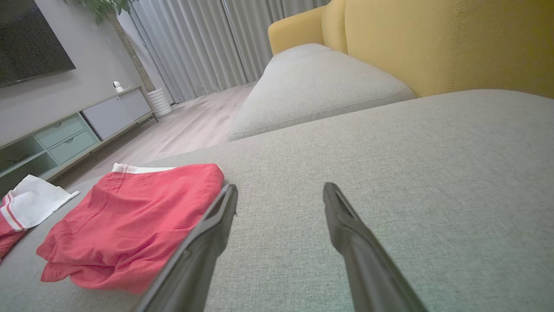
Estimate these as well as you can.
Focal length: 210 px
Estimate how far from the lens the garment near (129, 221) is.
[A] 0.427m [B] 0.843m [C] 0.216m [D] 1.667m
C
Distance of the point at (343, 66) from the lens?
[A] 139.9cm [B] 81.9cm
B
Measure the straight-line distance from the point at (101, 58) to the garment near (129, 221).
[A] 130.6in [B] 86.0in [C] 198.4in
A
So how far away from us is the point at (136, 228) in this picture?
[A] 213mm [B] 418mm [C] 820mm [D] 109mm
A
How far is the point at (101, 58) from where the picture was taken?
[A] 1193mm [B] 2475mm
B
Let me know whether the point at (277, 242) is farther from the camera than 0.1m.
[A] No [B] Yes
B
